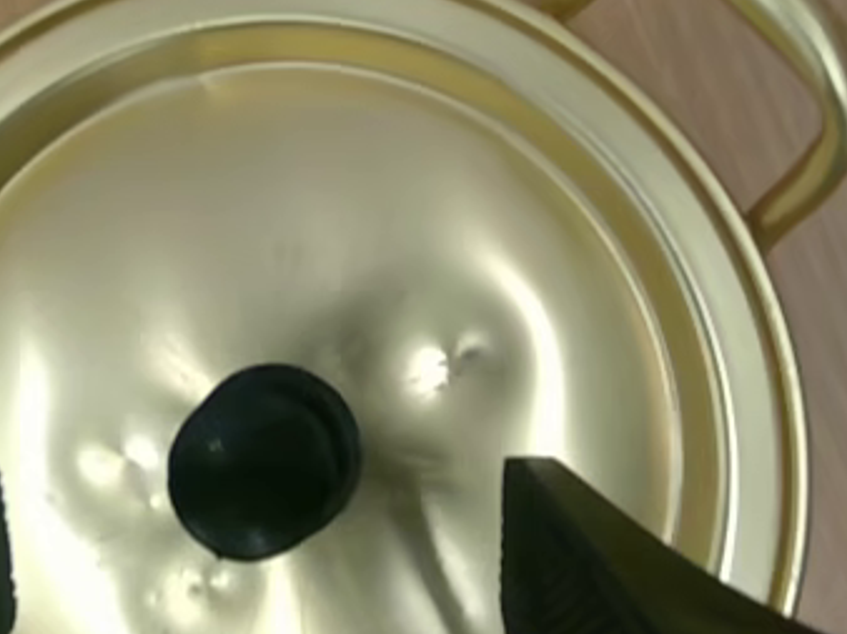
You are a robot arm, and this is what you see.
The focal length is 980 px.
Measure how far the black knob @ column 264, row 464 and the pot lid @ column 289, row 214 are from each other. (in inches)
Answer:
1.9 inches
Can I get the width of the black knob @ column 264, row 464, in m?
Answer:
0.030 metres
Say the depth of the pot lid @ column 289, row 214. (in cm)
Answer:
17.0 centimetres
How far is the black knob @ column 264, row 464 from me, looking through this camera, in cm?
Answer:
13.9 centimetres
